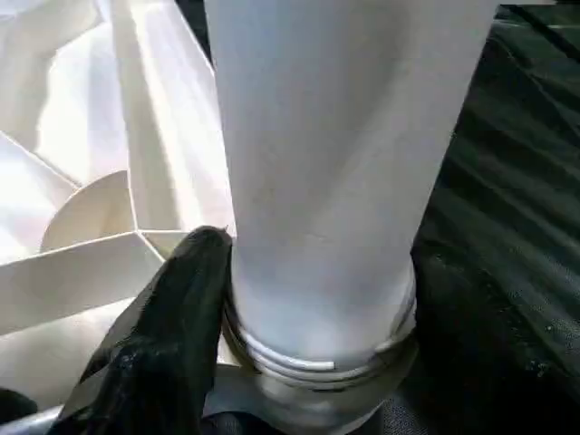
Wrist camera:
The distance between the lens and the socket at (317, 385) is 81 mm.
Pixel (314, 384) sits 81 mm from the camera.
Seen from the camera, pixel (375, 394) lies at a depth of 85 mm.
